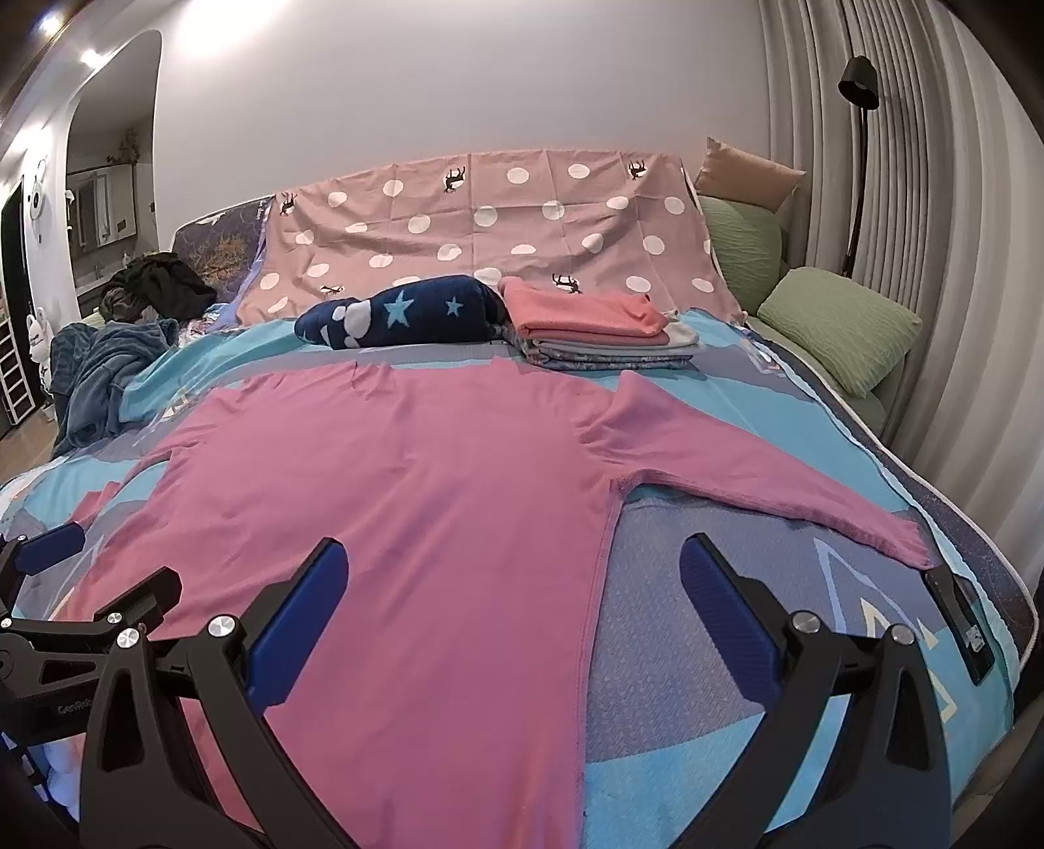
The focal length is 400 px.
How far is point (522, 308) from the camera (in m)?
0.447
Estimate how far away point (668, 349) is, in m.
0.463
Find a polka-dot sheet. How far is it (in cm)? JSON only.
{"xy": [603, 219], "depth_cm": 105.1}
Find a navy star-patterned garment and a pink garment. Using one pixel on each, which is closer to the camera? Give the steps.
Navy star-patterned garment: at (455, 307), depth: about 52.9 cm
Pink garment: at (538, 311), depth: about 44.4 cm
Compare the depths: 44.4 < 52.9
Answer: pink garment
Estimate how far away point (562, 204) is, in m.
1.081
